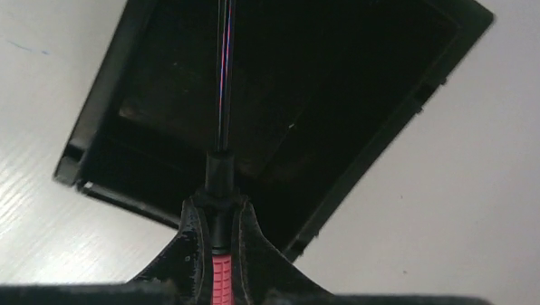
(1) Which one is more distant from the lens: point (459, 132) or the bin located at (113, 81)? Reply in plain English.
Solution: Point (459, 132) lies farther out.
